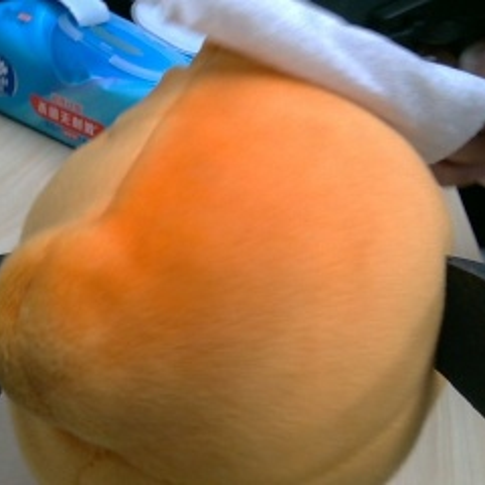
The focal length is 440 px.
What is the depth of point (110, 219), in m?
0.065
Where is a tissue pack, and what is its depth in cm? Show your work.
Location: (63, 73)
Edges: (39, 131), (88, 26)
Apparent span = √((88 - 39)² + (131 - 26)²) = 116 px
Physical span ≈ 8.0 cm
Distance = focal length · physical span / apparent span = 440 · 8.0 / 116 = 30.3 cm
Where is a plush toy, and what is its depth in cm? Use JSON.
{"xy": [215, 308], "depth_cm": 5.9}
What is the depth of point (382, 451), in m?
0.071
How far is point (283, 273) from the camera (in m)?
0.061
